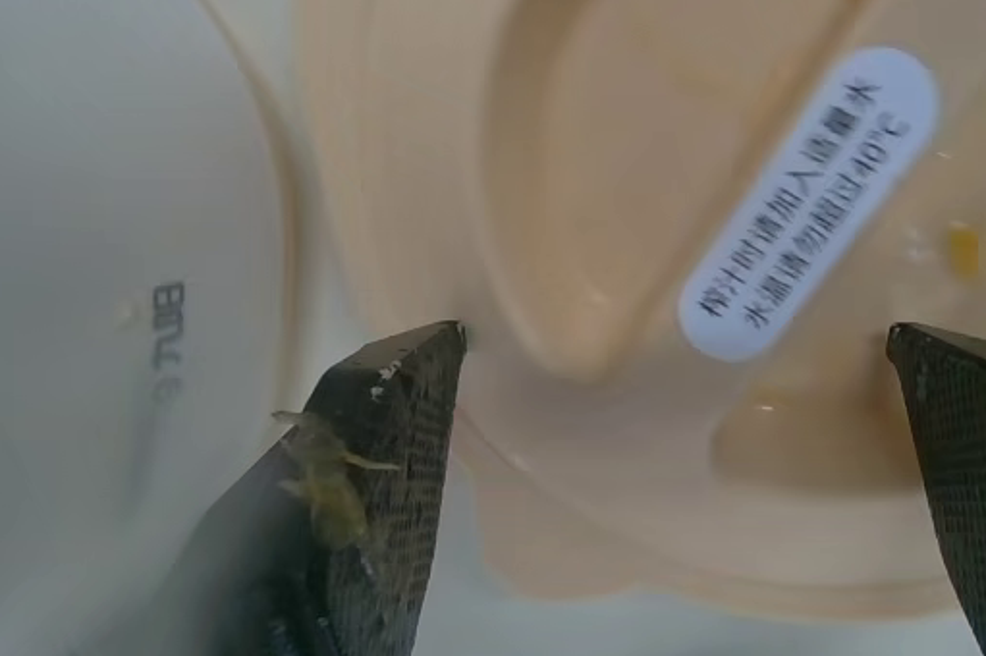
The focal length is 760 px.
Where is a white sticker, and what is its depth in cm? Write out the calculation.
Location: (863, 130)
Opposite edges: (696, 348), (917, 59)
Apparent span = sqrt((917 - 696)^2 + (348 - 59)^2) = 364 px
True span ≈ 3.9 cm
Distance = focal length * true span / apparent span = 760 * 3.9 / 364 = 8.1 cm
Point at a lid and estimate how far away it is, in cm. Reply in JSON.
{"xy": [687, 103], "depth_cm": 9.6}
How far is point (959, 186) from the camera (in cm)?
9.5
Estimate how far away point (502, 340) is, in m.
0.10
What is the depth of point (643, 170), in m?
0.10
